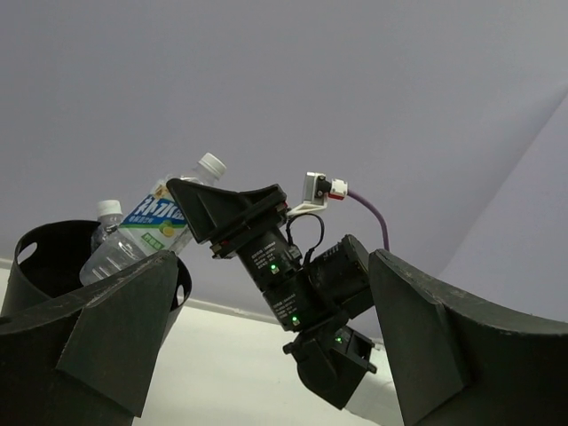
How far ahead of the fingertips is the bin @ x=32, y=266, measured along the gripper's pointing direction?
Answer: 13.6 cm.
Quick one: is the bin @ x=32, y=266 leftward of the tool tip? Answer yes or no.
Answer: Yes.
